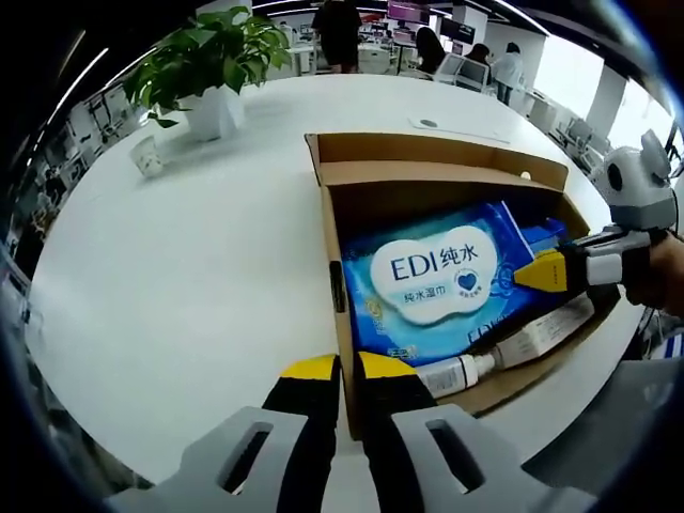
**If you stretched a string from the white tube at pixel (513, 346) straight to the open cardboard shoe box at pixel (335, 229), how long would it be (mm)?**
Looks like 160 millimetres.

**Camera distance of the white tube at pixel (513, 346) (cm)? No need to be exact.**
13 centimetres from the camera.

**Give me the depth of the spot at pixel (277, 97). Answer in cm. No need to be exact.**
It's 54 centimetres away.

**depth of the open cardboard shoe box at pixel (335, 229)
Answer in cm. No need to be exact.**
Around 14 centimetres.

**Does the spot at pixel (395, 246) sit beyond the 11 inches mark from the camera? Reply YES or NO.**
NO

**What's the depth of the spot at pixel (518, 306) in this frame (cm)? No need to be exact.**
Close to 15 centimetres.

